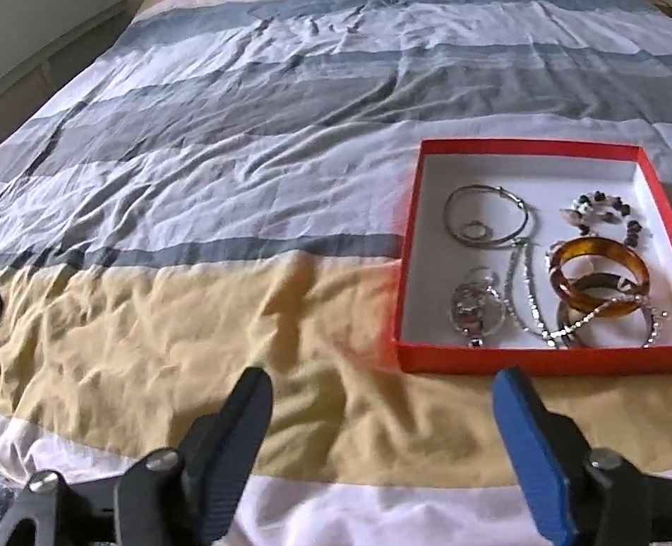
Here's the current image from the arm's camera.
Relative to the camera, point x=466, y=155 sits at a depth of 0.361 m.
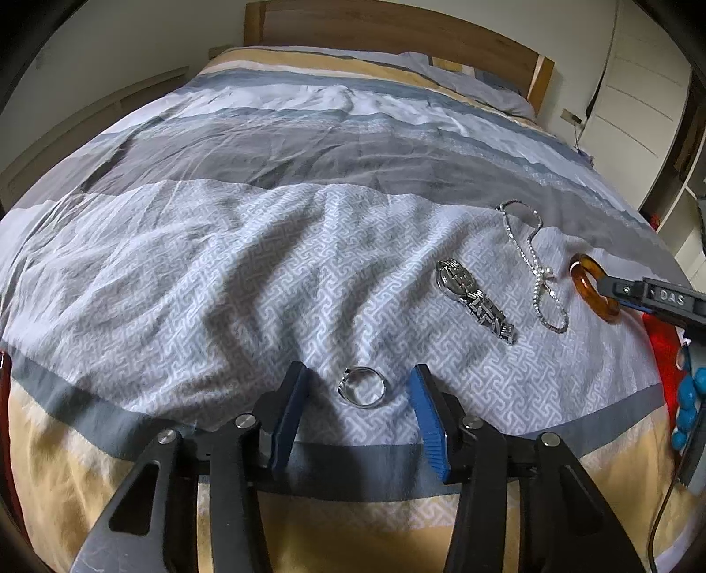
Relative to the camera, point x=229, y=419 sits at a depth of 0.089 m.
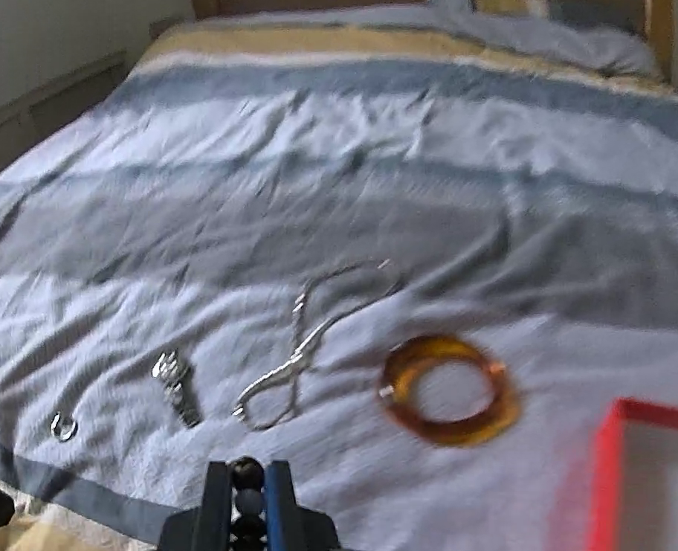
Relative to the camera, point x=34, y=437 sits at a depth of 0.238 m.
